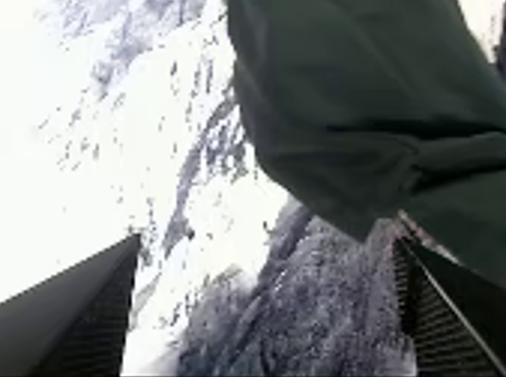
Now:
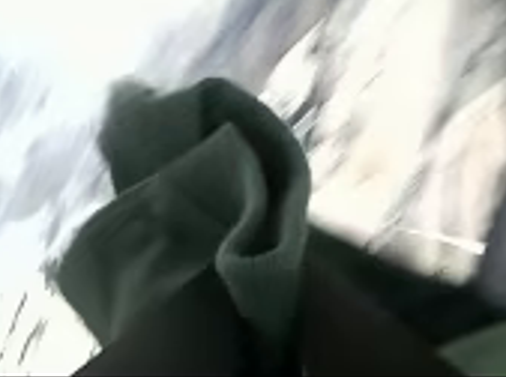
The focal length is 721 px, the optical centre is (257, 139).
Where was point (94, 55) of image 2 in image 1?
out of view
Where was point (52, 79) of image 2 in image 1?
out of view
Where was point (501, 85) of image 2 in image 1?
out of view
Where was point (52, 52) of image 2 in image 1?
out of view
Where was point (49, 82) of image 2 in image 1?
out of view
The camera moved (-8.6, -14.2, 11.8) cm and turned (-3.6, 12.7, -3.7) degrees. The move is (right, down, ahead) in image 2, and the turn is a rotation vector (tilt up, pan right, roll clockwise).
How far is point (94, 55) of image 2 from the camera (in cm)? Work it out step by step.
Same point in image 1: out of view, so can't triangulate
Depth by eye ≈ 28.5 cm
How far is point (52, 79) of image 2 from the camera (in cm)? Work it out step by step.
Same point in image 1: out of view, so can't triangulate
Depth by eye ≈ 28.0 cm
